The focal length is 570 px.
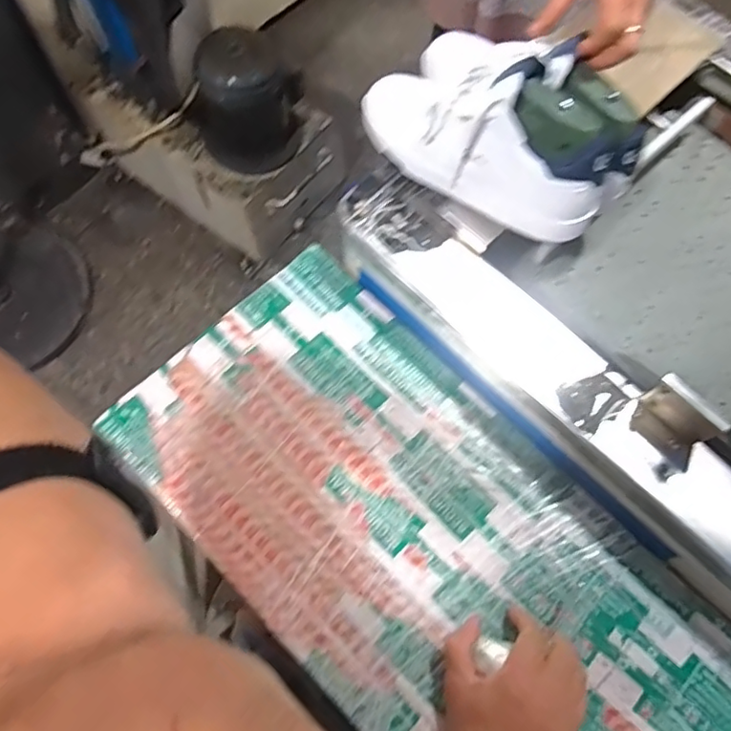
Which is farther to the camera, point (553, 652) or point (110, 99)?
point (110, 99)

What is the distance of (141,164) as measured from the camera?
1.543m

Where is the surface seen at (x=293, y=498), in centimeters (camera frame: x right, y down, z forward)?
(-7.3, 13.6, 58.7)

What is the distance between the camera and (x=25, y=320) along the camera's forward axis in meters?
1.346

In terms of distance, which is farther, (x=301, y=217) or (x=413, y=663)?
(x=301, y=217)

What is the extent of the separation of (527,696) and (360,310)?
411mm

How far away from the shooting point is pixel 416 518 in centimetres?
58.2

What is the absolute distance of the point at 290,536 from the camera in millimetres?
573

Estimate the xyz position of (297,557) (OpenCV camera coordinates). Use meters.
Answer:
(-0.067, 0.190, 0.566)

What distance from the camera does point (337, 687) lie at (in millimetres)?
526

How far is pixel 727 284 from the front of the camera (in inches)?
26.15

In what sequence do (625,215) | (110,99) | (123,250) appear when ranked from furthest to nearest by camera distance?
1. (123,250)
2. (110,99)
3. (625,215)

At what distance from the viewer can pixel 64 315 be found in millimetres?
1386

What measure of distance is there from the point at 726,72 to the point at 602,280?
0.356m

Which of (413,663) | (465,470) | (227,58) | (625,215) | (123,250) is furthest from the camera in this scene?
(123,250)

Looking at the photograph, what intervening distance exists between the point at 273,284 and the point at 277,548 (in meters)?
0.296

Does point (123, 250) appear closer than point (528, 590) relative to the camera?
No

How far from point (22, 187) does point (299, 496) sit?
1.346 m

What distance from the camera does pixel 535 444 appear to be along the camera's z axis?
2.002 ft

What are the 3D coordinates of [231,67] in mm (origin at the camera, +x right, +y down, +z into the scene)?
(-259, -578, 1117)

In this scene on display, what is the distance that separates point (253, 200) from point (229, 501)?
84.2 centimetres

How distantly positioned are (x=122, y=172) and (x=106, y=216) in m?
0.131

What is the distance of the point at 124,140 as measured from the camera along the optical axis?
135.3cm
